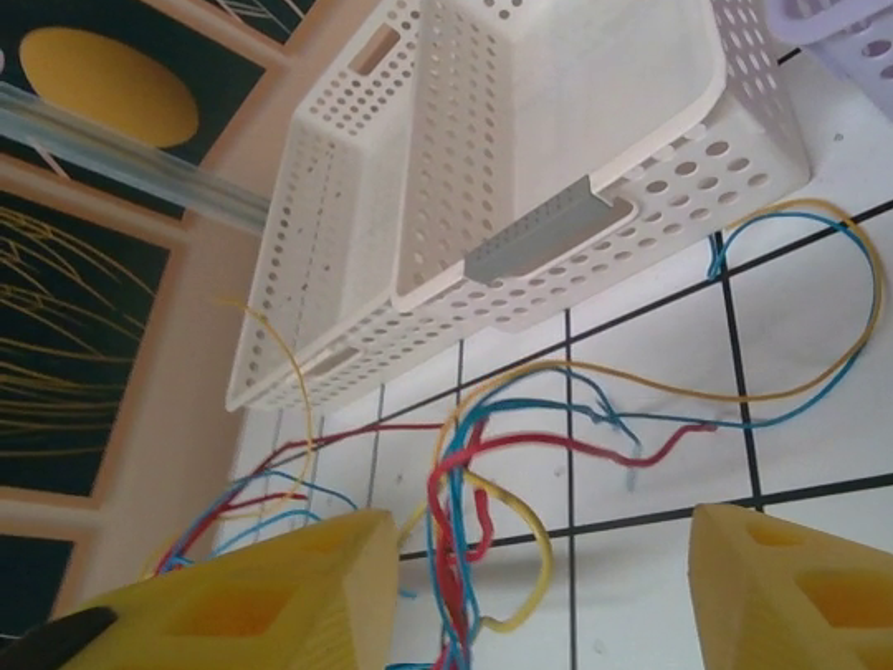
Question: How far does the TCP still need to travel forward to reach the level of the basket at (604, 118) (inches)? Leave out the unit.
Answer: 13.3

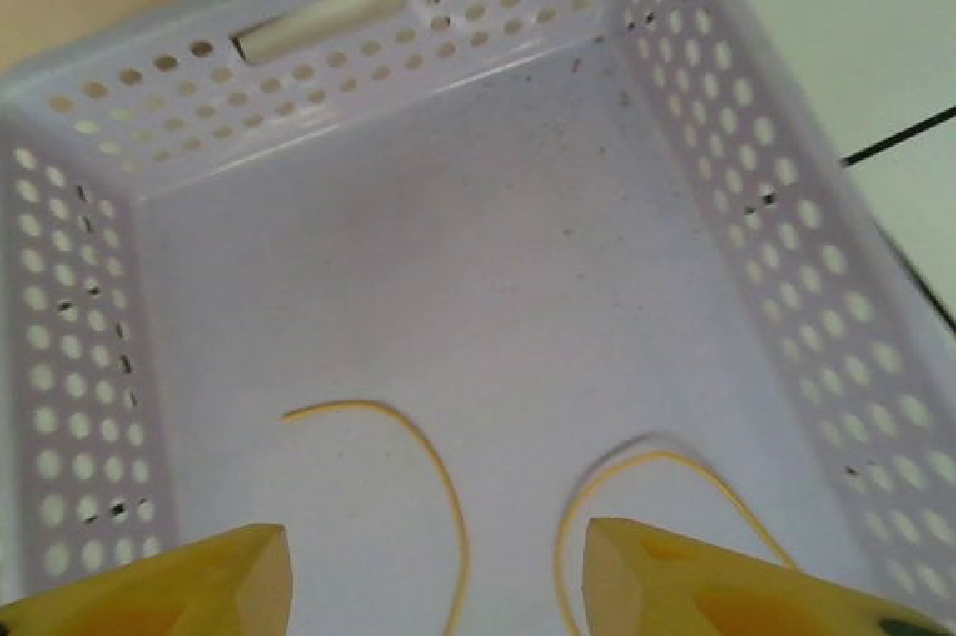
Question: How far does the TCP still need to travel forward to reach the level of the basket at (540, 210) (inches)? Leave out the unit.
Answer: 7.6

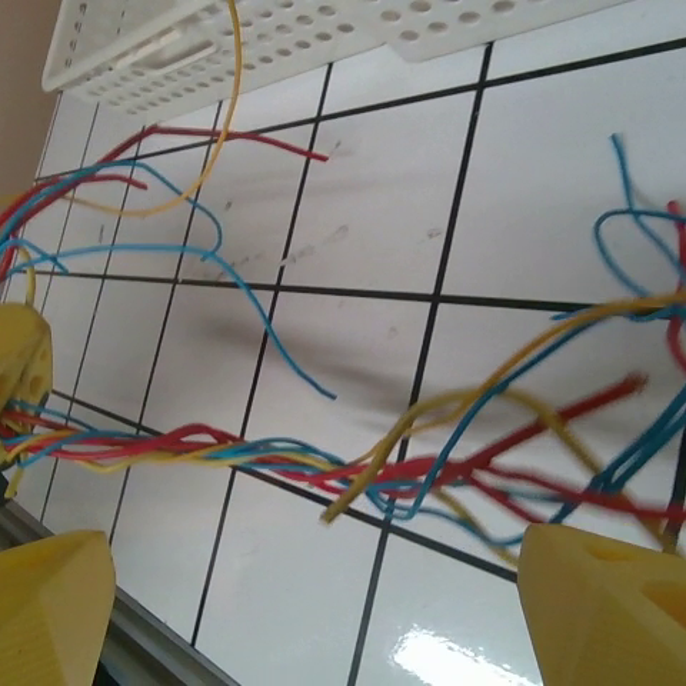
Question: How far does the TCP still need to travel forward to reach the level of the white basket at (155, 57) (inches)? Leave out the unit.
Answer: 12.3

